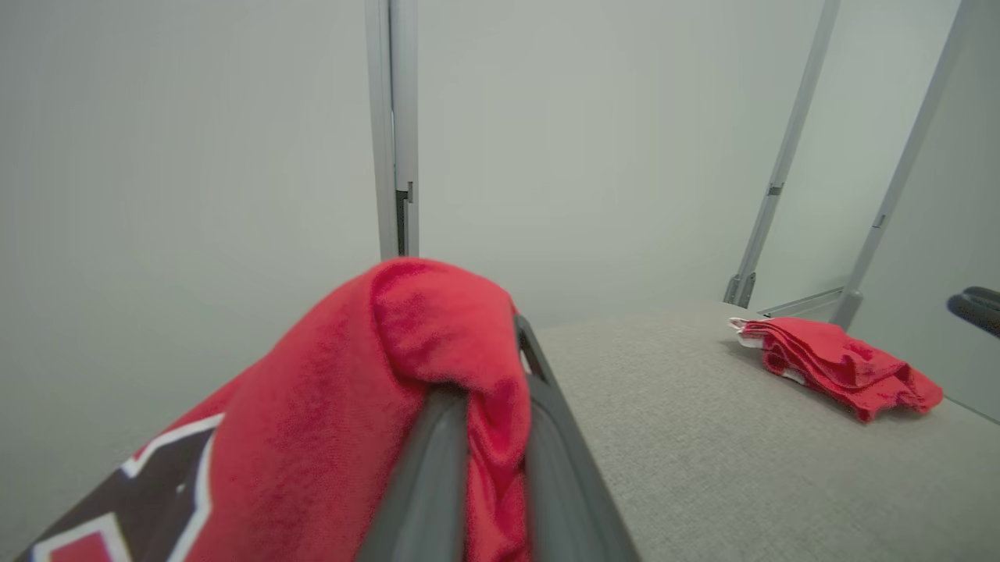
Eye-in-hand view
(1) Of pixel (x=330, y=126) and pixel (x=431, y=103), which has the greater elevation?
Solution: Pixel (x=431, y=103)
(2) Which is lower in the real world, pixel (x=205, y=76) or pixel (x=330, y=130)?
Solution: Pixel (x=330, y=130)
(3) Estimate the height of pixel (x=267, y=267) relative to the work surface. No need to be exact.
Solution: About 0 centimetres
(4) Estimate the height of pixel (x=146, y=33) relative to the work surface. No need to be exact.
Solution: About 30 centimetres
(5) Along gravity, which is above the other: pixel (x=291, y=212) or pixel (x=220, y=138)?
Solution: Pixel (x=220, y=138)
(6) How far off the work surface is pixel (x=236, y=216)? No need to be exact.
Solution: About 8 centimetres
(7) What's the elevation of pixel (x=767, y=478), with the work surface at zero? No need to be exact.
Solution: About 0 centimetres
